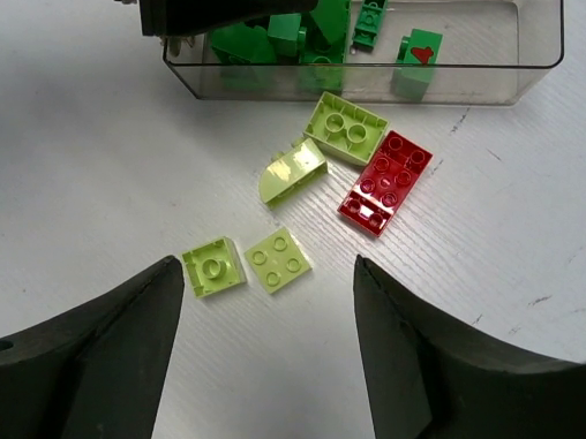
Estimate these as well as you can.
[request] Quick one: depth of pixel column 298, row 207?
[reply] 310 mm
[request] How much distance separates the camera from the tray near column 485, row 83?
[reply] 271 mm
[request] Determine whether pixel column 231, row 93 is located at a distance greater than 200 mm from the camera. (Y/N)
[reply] Y
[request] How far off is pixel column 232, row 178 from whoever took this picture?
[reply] 318 mm
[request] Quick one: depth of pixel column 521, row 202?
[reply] 297 mm
